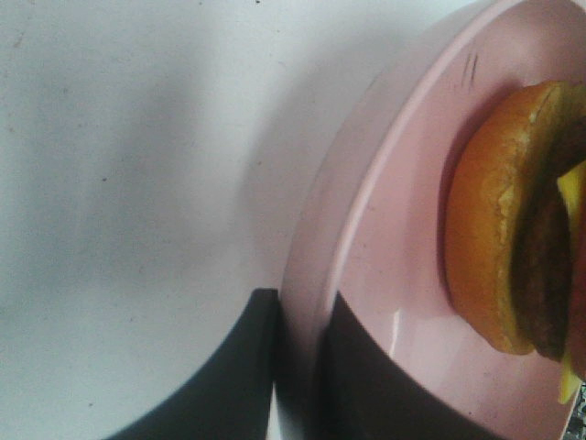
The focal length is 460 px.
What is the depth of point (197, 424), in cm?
6.2
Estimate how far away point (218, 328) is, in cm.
17.5
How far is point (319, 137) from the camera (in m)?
0.194
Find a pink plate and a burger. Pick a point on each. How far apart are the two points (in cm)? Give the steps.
Pink plate: pixel (385, 238), depth ≈ 14.3 cm
Burger: pixel (499, 221), depth ≈ 14.0 cm
Difference in the image plane ≈ 3.4 cm
Depth difference = 14.3 − 14.0 = 0.3 cm
Distance = √(difference in the image plane² + depth difference²) = √(3.4² + 0.3²) = 3.4 cm
